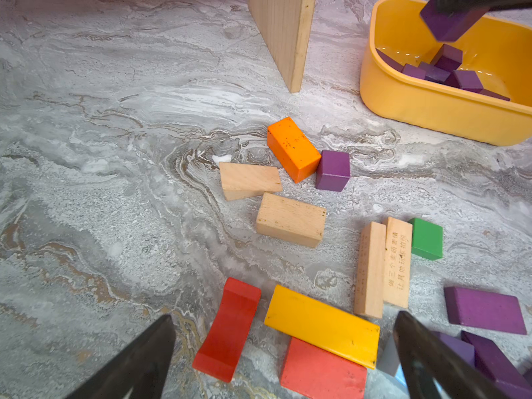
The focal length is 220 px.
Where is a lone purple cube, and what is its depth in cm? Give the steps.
Location: (332, 170)
Edge pixels: (316, 169), (350, 173)
Size in the image = sqrt((350 - 316)^2 + (173 - 169)^2) = 34 px
Physical size ≈ 3.3 cm
Distance = focal length * physical size / size in the image = 220 * 3.3 / 34 = 21.4 cm
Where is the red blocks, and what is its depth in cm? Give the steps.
Location: (227, 332)
Edge pixels: (212, 323), (247, 337)
Size in the image = sqrt((247 - 212)^2 + (337 - 323)^2) = 38 px
Physical size ≈ 2.9 cm
Distance = focal length * physical size / size in the image = 220 * 2.9 / 38 = 16.8 cm
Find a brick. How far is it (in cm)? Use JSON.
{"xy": [453, 21], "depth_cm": 16.6}
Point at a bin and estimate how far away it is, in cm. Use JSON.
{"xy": [453, 113], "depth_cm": 25.9}
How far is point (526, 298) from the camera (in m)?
0.218
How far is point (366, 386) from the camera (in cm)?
17.7
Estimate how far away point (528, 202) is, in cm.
26.3
